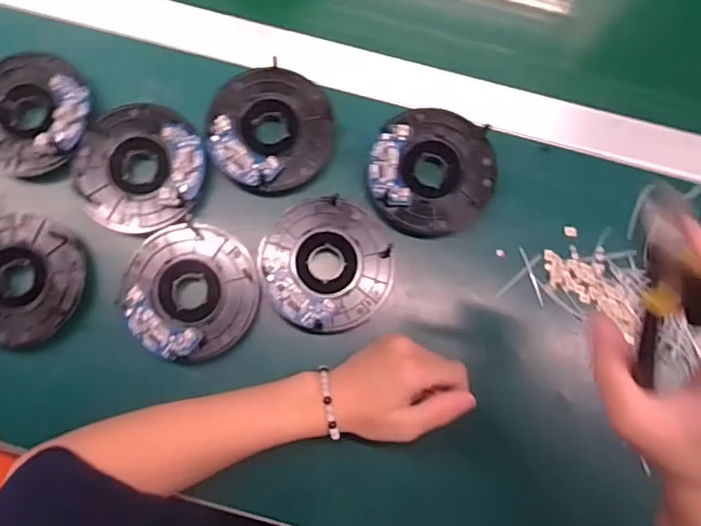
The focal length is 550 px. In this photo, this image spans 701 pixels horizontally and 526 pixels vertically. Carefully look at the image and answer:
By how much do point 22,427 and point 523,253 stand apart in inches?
18.87

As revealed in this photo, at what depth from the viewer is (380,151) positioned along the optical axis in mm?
431

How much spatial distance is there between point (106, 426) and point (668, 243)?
14.31 inches

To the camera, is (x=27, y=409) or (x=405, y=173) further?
(x=27, y=409)

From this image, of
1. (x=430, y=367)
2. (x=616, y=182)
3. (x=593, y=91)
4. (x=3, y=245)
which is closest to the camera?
(x=430, y=367)

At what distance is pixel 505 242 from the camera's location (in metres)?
0.450

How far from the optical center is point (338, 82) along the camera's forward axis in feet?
1.670

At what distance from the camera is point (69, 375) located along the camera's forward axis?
1.672 ft

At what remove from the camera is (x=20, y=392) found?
0.498 metres

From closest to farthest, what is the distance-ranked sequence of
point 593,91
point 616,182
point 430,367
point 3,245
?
point 430,367, point 3,245, point 616,182, point 593,91

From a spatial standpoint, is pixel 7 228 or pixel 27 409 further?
pixel 27 409

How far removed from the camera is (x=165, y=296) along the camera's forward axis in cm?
41.4

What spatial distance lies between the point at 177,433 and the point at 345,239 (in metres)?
0.193

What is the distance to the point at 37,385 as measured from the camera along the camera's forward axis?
0.502 metres

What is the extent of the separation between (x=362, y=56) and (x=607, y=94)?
2.003 feet

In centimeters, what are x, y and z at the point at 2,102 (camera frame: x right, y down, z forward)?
(-27.9, -12.9, 42.4)

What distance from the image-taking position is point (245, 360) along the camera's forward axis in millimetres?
452

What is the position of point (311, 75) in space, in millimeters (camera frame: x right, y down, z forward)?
(-37, -173, 503)

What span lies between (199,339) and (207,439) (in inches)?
2.99

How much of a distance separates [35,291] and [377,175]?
278mm

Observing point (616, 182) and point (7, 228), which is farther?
point (616, 182)

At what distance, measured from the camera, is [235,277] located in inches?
16.40

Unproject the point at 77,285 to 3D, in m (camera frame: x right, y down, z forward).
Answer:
(-0.210, 0.017, 0.408)
